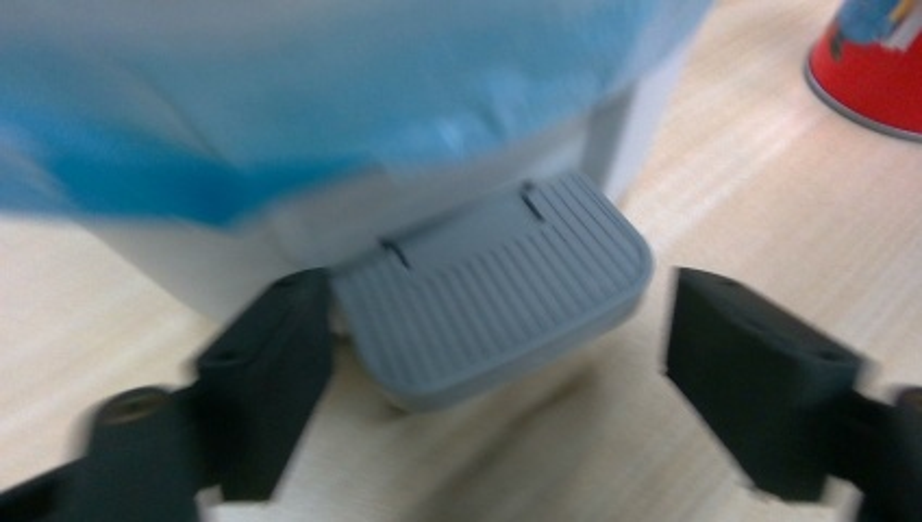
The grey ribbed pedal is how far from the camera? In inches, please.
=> 4.3 inches
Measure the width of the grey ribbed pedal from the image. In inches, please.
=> 2.4 inches
